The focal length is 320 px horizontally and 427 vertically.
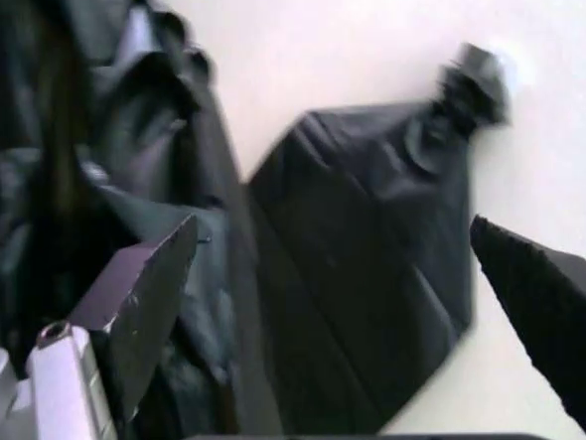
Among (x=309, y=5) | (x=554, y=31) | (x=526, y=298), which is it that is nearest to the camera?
(x=526, y=298)

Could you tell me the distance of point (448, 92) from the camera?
35.9 centimetres

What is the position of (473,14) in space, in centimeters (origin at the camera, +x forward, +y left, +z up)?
(40.3, -22.9, 19.6)

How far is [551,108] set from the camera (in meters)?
0.35

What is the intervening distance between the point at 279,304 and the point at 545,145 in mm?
344

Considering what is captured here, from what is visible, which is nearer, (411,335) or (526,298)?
(526,298)

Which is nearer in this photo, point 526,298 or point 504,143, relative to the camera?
point 526,298

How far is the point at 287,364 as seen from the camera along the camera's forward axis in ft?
1.37

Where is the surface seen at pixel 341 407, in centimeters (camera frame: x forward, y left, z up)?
(38.5, -5.8, -16.9)

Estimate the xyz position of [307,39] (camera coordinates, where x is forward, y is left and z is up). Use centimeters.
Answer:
(50.1, -2.2, 21.1)

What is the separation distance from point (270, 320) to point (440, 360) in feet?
0.69

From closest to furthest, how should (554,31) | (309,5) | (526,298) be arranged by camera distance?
(526,298)
(554,31)
(309,5)

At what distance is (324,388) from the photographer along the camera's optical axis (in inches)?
15.58

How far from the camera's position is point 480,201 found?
0.37m

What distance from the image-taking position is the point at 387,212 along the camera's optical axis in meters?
0.39

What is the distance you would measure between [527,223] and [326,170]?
237mm

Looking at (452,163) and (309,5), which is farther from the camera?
(309,5)

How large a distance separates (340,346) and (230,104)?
344 mm

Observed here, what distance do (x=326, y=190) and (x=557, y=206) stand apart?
10.16 inches

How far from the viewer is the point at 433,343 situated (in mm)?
360

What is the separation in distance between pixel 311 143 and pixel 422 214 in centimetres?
16.5

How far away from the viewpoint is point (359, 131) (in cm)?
42.4

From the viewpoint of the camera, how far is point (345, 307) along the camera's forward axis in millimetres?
399
